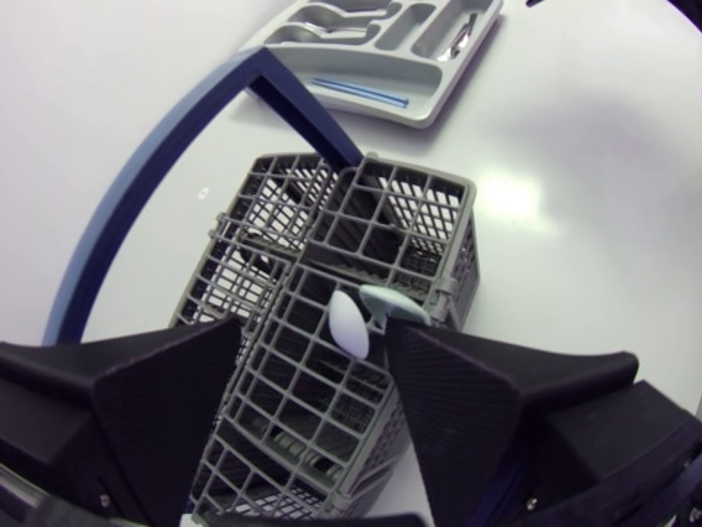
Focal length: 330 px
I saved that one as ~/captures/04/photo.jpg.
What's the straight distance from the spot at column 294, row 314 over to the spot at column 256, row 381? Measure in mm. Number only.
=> 39
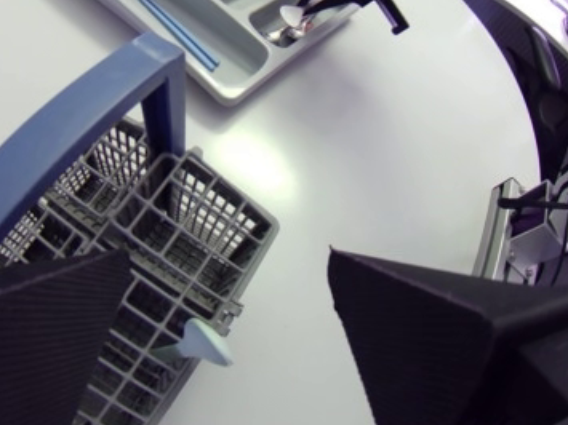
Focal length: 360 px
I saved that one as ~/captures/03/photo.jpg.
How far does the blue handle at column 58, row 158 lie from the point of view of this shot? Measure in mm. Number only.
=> 76
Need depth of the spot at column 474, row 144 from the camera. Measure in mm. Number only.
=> 454
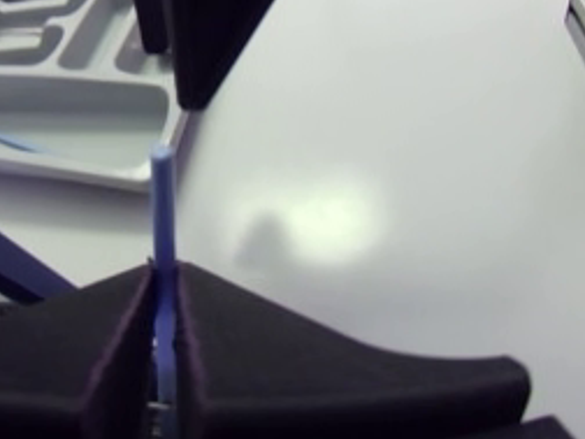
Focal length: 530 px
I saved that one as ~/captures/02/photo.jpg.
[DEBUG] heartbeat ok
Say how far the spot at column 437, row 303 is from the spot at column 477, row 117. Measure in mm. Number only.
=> 140
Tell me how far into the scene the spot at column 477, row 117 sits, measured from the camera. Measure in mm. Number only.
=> 353
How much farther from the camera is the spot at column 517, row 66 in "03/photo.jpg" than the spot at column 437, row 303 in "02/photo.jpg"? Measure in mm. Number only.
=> 647
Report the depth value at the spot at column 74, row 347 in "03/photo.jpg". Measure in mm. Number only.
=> 71
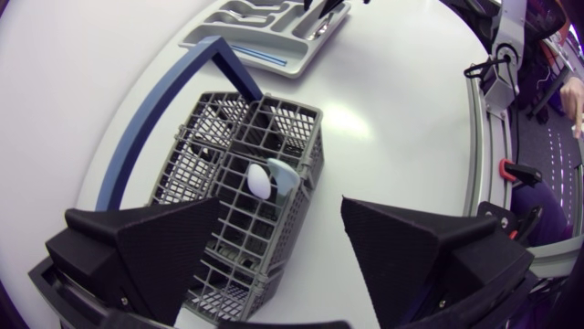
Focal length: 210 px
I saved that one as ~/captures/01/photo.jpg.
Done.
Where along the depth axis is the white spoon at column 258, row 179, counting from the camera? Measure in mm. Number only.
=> 143
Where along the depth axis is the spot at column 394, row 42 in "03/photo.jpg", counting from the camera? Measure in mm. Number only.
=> 476
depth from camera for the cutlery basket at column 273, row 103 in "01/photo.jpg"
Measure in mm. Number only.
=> 205
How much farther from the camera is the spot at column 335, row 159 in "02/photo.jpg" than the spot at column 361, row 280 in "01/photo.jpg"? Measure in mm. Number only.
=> 137
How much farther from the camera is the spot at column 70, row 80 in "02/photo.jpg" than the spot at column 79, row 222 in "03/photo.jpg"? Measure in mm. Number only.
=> 206
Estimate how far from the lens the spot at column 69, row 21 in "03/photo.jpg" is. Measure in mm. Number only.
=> 324
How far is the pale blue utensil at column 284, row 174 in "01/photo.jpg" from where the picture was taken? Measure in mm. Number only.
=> 136
